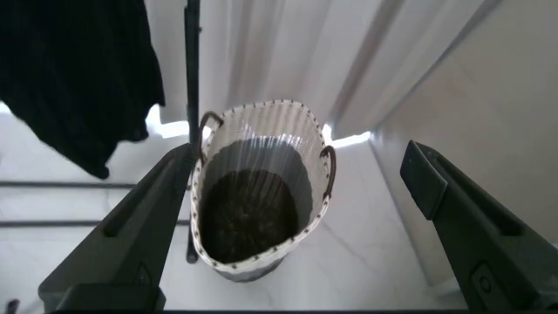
The camera depth at the surface at (54, 140) is 20.9 in.
In camera coordinates, the surface at (382, 42) has a depth of 43.5 in.
Relative to the camera, the surface at (170, 95) sits at a depth of 42.0 in.
The camera sees the surface at (324, 104) at a depth of 51.9 in.
The surface at (460, 75) appears at a camera distance of 42.6 in.
